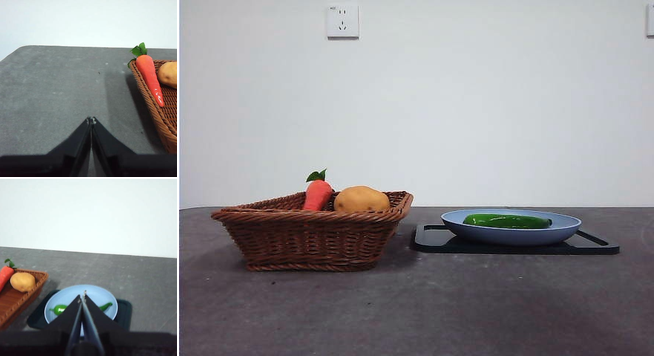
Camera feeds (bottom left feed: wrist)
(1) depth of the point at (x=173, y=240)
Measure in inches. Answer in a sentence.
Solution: The z-distance from the camera to the point at (x=173, y=240) is 27.5 in.
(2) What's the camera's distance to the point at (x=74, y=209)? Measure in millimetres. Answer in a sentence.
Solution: From where the picture was taken, the point at (x=74, y=209) is about 758 mm away.
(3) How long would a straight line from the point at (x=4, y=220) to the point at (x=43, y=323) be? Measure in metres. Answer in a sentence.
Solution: Taking depth into account, the point at (x=4, y=220) and the point at (x=43, y=323) are 0.703 m apart.
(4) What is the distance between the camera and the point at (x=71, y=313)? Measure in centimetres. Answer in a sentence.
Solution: The distance from the camera to the point at (x=71, y=313) is 9.6 cm.
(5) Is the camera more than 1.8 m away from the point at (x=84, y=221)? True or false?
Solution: false
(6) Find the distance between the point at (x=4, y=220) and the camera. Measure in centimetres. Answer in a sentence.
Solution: The point at (x=4, y=220) appears at a camera distance of 90.1 cm.
